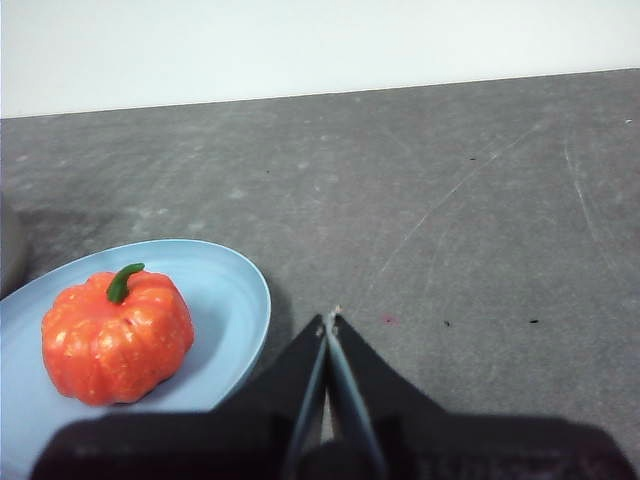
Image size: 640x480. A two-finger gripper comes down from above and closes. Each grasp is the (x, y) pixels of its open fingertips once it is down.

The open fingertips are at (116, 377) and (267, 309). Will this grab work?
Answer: No

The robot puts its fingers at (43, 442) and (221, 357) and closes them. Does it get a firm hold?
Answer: No

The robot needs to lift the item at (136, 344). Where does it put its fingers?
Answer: [[34, 374], [192, 296]]

